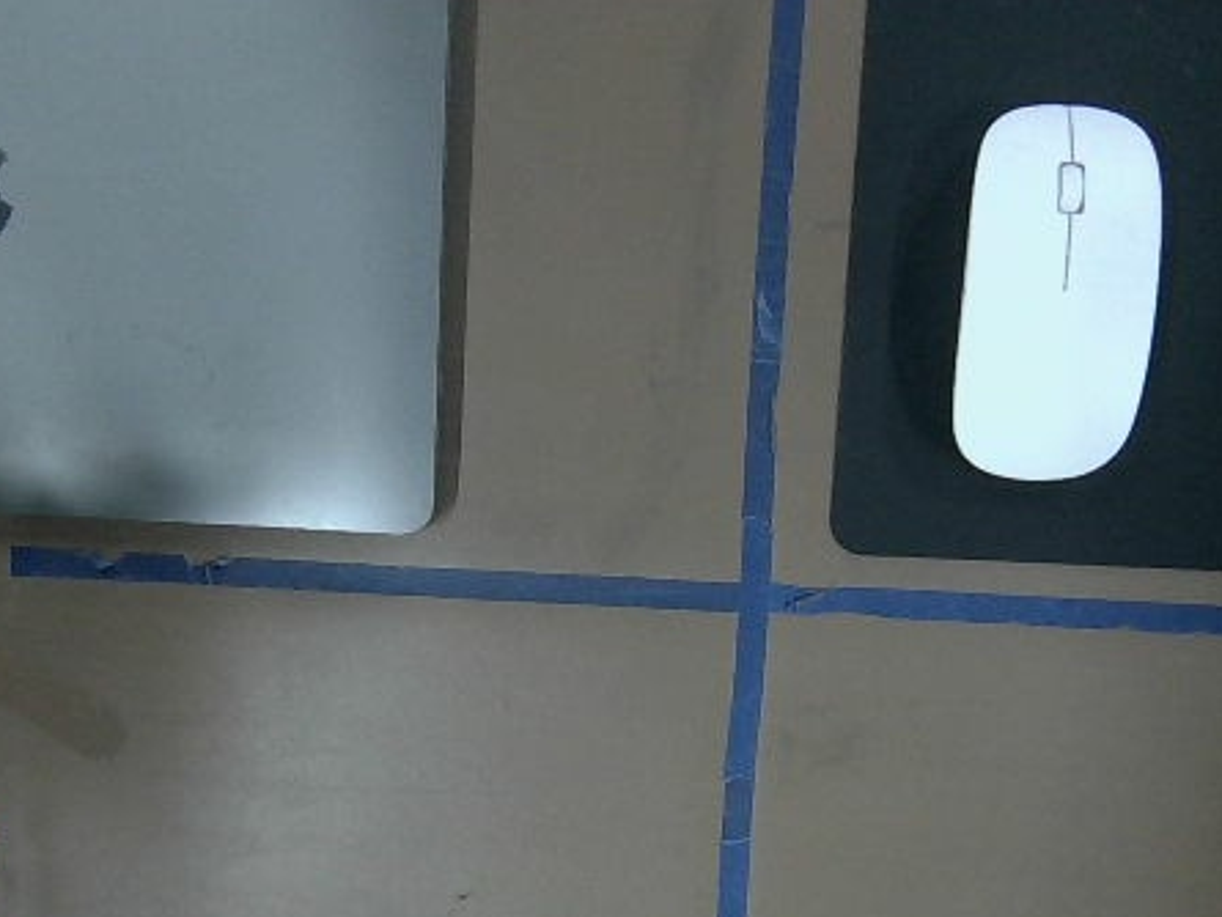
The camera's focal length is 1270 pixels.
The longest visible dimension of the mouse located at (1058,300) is 4.5 in.
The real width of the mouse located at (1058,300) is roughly 2.3 in.
